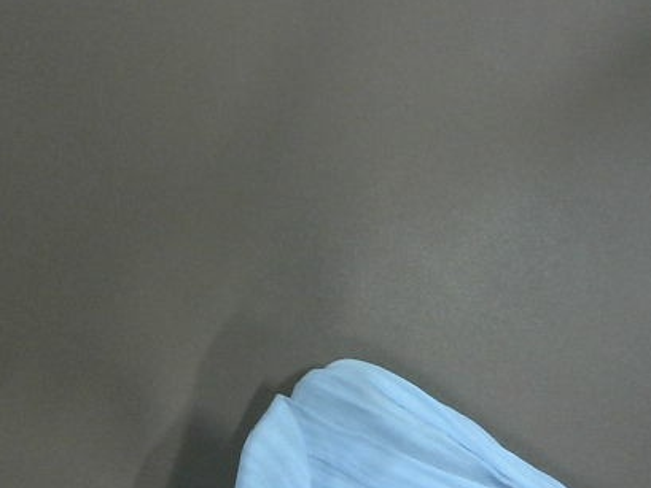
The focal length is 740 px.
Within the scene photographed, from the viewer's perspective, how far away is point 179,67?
22.1cm

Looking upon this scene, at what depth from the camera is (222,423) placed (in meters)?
0.21

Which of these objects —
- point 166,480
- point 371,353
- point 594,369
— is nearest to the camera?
point 166,480

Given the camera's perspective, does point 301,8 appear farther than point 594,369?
No

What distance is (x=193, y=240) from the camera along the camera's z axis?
214 mm

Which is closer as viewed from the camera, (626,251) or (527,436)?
(527,436)

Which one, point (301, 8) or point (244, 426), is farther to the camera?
point (301, 8)

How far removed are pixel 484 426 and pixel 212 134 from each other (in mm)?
127

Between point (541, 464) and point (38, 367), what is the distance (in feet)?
0.53

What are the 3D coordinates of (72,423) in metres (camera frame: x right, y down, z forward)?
(-0.067, 0.047, 0.195)

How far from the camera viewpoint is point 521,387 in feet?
0.81

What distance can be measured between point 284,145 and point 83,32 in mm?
67

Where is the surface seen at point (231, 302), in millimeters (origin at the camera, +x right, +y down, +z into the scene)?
(-27, 17, 216)

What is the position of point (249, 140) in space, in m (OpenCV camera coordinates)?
(-0.023, -0.032, 0.225)

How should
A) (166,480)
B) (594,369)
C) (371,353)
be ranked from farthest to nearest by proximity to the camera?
(594,369)
(371,353)
(166,480)

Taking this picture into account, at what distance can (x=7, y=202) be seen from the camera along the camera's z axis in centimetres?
19.8

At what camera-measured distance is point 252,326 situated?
21.7 centimetres

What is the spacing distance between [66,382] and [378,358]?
0.301ft

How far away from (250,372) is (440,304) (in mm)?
67

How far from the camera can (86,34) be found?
0.21m

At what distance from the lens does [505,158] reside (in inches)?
10.20

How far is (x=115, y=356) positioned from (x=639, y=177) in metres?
0.20

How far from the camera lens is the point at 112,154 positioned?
209 mm
